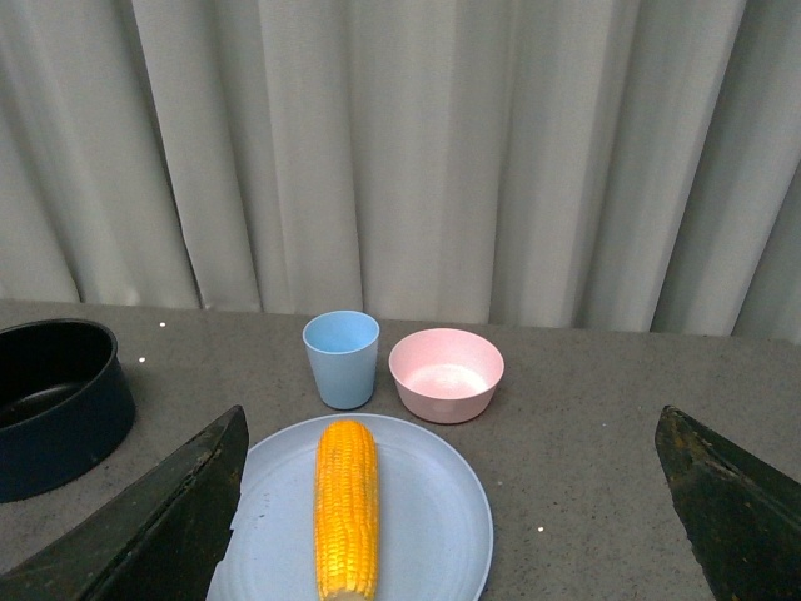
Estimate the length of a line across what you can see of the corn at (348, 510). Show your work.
Real span ~ 4.8 cm
Opposite edges: (314, 510), (378, 510)
Span in the image = 378 - 314 = 64 px
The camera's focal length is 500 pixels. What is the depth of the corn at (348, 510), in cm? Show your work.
Depth = focal length * real span / span in the image = 500 * 4.8 / 64 = 37.5 cm
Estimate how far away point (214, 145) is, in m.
0.57
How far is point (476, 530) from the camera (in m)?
0.38
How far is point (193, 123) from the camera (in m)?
0.55
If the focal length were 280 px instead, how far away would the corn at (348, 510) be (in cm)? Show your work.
Depth = focal length * real span / span in the image = 280 * 4.8 / 64 = 21.0 cm
